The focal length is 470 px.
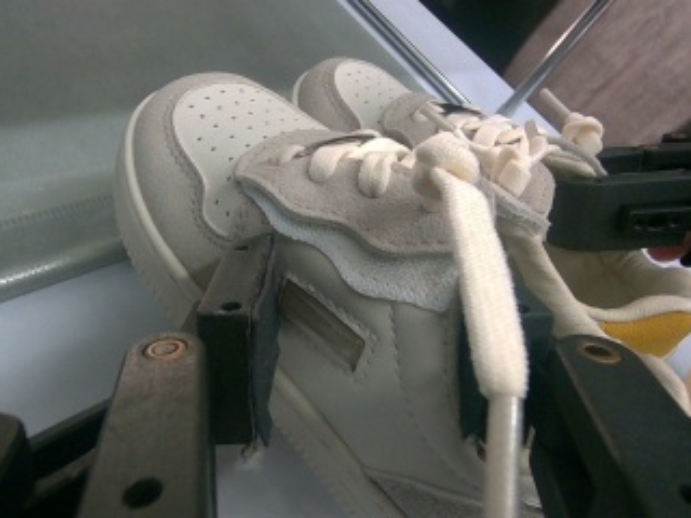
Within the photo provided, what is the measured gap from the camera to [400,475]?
8.7cm

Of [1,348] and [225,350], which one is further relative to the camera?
[1,348]

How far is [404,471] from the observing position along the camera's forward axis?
0.283 feet

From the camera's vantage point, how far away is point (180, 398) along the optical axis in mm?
59

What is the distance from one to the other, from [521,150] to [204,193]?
9.1 centimetres

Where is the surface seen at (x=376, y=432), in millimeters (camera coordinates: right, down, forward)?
(6, 32, 88)

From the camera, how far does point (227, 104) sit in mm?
119

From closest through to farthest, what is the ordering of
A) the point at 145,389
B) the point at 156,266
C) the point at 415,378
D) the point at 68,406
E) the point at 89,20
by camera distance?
the point at 145,389, the point at 415,378, the point at 156,266, the point at 68,406, the point at 89,20

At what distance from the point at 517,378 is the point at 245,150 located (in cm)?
7.8

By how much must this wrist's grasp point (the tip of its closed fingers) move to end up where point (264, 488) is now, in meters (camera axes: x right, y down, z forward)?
(-0.027, 0.067, 0.036)

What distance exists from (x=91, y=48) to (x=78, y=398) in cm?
18.1

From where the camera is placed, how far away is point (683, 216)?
14.8 centimetres

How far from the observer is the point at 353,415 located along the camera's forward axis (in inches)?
3.55

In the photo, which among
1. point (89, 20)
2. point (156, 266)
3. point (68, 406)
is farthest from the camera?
point (89, 20)

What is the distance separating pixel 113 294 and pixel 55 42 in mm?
144

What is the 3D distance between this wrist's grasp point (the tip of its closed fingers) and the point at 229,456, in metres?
0.078

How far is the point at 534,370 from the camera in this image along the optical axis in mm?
74

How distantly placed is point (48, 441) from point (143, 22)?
265mm

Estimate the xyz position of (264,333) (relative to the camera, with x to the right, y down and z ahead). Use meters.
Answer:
(-0.014, 0.013, 0.080)

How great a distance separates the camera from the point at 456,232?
76mm

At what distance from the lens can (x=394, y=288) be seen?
8.4cm

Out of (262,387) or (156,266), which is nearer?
(262,387)

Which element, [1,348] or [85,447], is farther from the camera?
[1,348]

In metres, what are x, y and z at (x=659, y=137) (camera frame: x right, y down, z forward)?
(0.675, -0.263, 1.056)

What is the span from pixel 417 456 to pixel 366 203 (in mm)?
47

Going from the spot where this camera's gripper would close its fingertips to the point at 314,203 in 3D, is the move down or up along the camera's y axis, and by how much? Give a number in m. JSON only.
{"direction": "up", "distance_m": 0.018}

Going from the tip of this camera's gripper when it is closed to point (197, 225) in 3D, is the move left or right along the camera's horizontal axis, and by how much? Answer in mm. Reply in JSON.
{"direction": "left", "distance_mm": 34}
